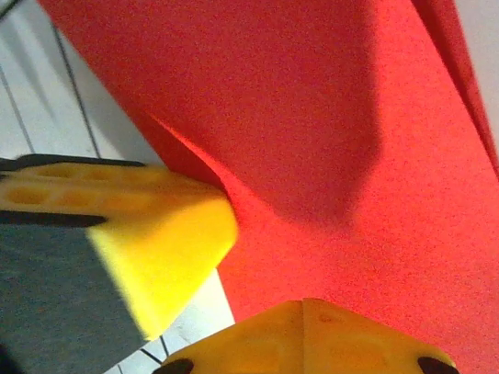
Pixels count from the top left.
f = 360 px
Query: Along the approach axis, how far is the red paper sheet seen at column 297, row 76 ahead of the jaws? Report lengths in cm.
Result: 1.5 centimeters
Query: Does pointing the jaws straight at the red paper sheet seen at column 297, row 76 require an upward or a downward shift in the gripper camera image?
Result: up
